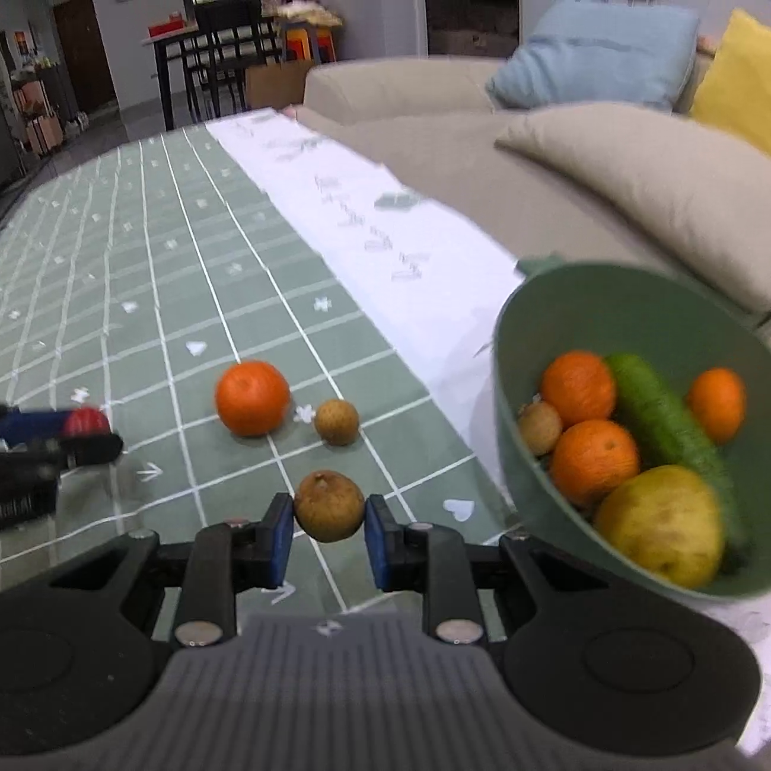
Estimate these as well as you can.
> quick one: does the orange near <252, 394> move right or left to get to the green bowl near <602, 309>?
right
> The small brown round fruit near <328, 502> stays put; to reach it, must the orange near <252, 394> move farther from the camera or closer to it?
closer
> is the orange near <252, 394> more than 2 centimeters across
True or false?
true
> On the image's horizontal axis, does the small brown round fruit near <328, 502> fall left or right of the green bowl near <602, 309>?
left
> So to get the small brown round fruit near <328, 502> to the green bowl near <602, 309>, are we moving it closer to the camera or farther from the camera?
farther
